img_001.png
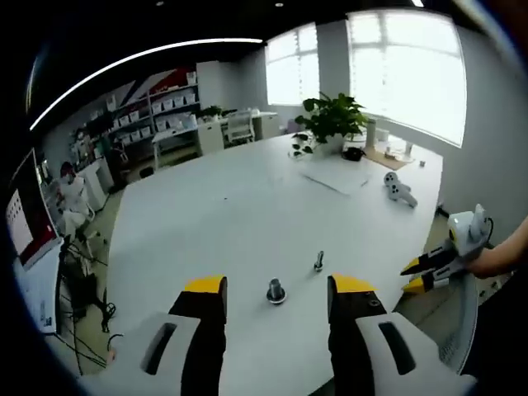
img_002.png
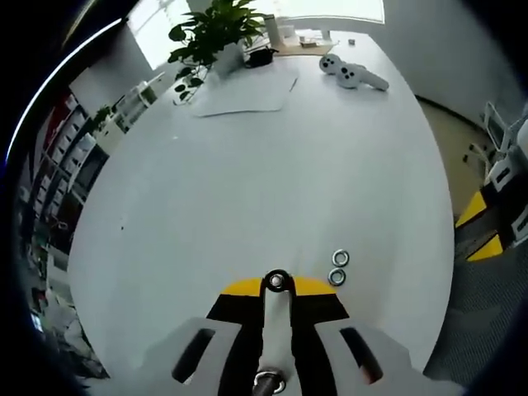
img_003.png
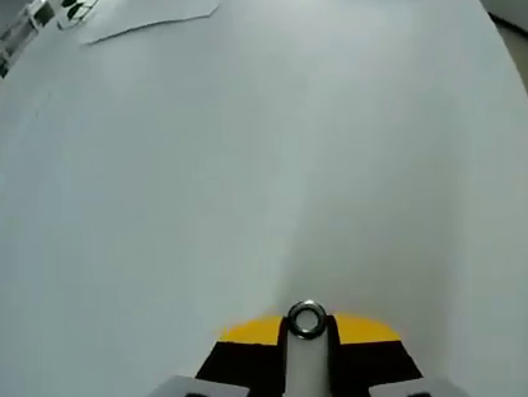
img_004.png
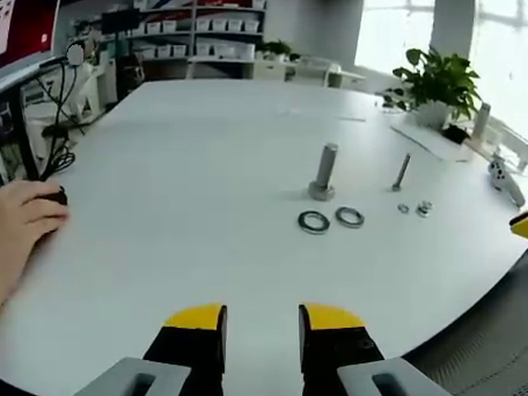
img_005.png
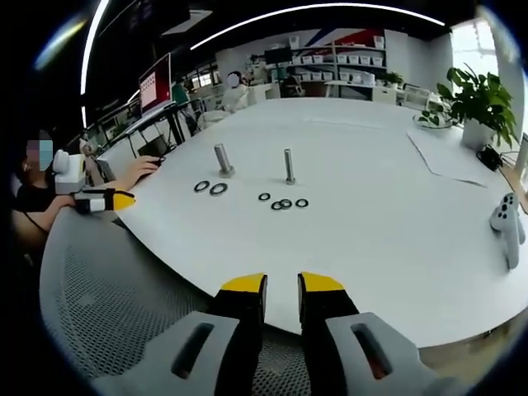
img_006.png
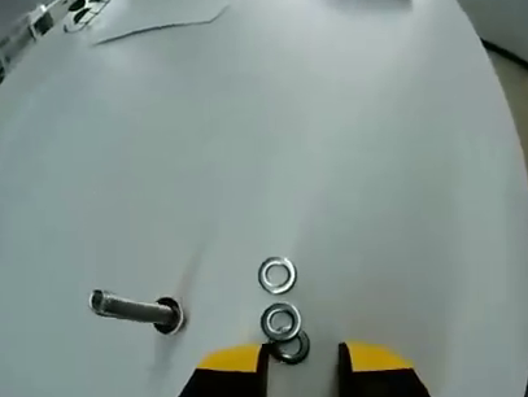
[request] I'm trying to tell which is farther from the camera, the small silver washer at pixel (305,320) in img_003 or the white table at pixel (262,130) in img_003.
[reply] That's the white table.
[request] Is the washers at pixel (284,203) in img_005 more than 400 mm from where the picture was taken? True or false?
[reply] false
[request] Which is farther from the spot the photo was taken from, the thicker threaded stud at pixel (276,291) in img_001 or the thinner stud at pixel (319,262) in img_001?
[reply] The thinner stud is further.
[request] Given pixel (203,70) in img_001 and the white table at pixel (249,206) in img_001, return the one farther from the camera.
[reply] It's pixel (203,70) in img_001.
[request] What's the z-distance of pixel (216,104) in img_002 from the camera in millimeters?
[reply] 410 mm or so.
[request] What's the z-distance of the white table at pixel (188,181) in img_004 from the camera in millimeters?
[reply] I'd say 305 mm.
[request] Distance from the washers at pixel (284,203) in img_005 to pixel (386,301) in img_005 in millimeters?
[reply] My estimate is 191 mm.
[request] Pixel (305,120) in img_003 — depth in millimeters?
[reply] Looks like 163 mm.
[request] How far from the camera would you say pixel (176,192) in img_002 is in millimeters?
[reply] Its depth is about 280 mm.
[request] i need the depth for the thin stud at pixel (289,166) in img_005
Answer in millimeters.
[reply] The thin stud at pixel (289,166) in img_005 sits about 277 mm away.
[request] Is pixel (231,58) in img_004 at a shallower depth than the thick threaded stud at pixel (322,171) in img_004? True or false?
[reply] false
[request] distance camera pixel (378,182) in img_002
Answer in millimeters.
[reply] Roughly 203 mm.
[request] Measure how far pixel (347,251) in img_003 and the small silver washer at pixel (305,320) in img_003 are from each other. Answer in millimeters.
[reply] ~41 mm
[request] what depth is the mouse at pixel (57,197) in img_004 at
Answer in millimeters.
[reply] Close to 215 mm.
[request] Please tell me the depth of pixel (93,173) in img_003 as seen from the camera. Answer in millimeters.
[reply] About 187 mm from the camera.
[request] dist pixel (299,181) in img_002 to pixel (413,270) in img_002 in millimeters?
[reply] Around 189 mm.
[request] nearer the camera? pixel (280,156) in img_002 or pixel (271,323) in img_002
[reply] Pixel (271,323) in img_002, I think.
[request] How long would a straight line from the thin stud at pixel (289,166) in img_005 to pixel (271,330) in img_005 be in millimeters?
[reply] Looks like 231 mm.
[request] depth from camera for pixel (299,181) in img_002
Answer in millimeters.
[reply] Pixel (299,181) in img_002 sits about 232 mm away.
